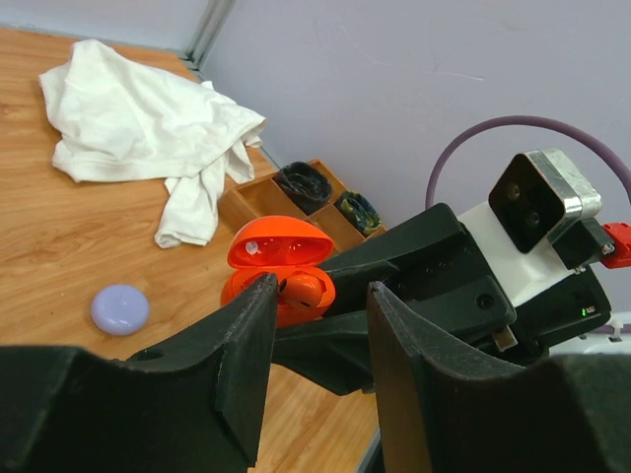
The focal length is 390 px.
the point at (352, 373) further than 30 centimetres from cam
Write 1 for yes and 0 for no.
0
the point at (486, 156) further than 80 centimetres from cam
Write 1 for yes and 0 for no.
0
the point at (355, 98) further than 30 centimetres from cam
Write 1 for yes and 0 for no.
1
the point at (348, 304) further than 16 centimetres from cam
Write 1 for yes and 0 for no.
1
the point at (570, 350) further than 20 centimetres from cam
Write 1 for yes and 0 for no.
1
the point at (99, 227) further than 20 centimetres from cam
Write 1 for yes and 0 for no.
1
